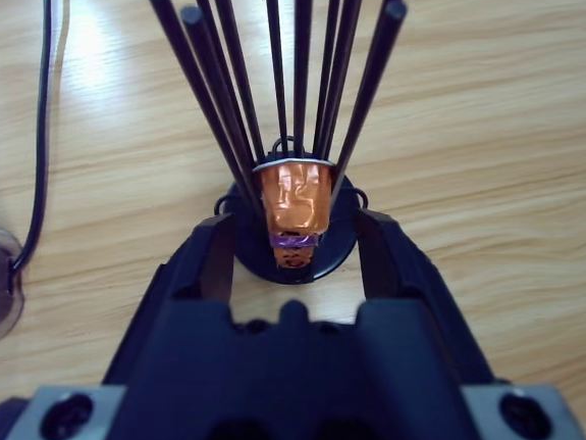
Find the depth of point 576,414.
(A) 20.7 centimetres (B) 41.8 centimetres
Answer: A
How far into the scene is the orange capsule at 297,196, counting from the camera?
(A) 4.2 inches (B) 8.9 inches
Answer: A
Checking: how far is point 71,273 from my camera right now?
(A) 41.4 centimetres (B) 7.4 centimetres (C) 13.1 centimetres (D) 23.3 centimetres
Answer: D
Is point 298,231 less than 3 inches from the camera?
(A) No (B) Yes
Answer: A
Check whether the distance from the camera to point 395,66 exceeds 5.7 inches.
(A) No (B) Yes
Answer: B
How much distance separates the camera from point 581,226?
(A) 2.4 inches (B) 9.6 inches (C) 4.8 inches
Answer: B
